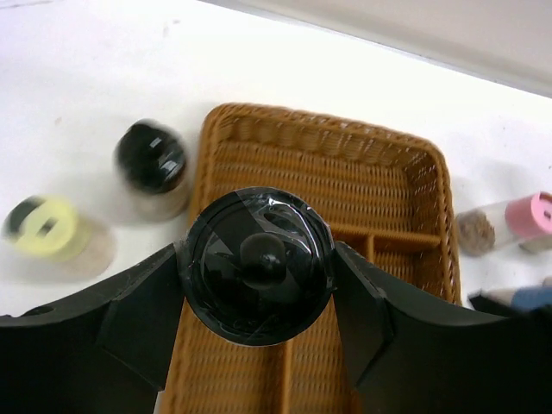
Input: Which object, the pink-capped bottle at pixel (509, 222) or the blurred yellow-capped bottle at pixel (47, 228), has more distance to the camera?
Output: pink-capped bottle
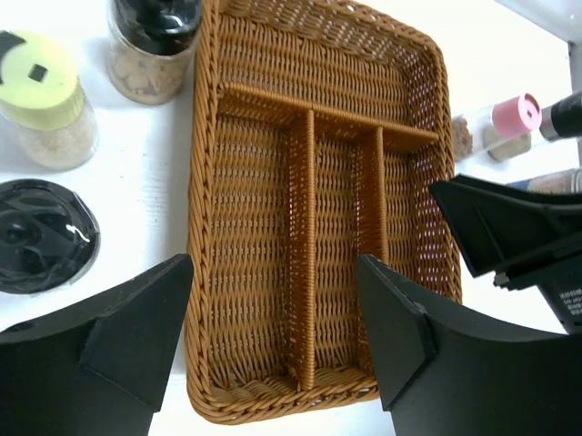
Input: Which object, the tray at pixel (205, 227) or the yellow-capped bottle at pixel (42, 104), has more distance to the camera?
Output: tray
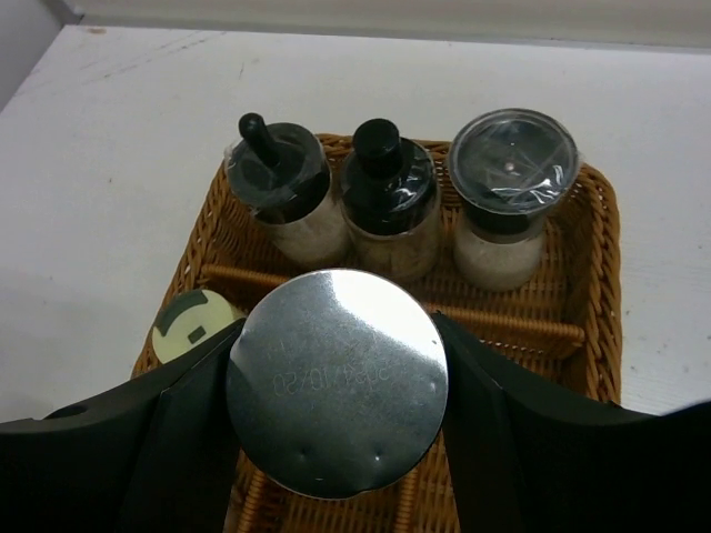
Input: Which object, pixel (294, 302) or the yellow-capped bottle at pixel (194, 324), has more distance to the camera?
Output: yellow-capped bottle at pixel (194, 324)
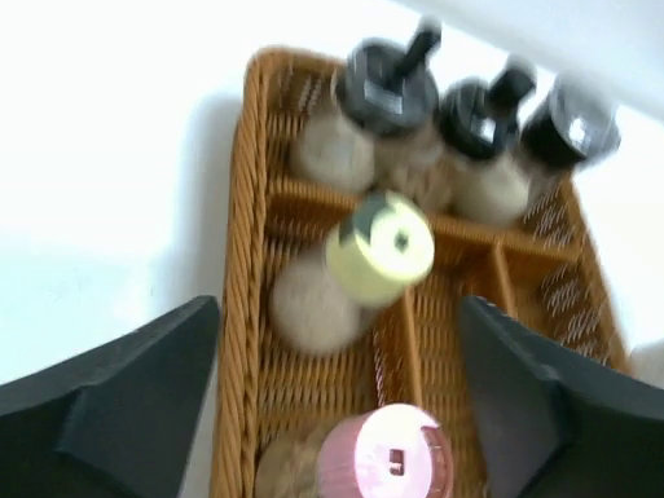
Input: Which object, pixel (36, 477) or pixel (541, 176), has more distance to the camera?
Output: pixel (541, 176)
